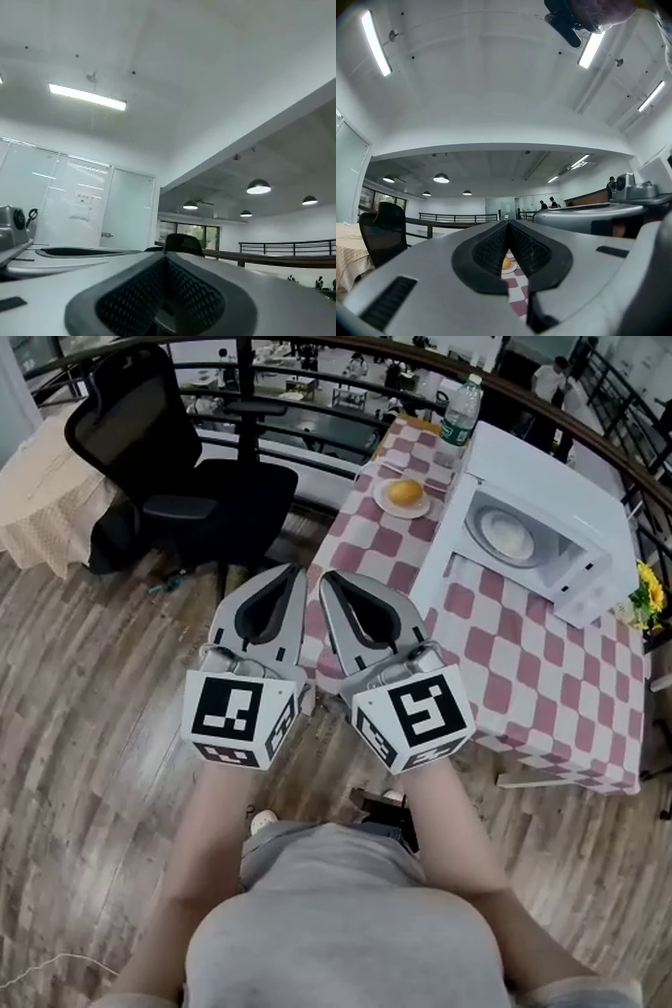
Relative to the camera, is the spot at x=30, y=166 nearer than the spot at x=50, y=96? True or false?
true
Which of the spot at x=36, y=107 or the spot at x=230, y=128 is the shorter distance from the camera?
the spot at x=230, y=128
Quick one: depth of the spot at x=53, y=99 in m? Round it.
about 3.1 m
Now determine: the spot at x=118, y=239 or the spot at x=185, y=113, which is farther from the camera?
the spot at x=185, y=113
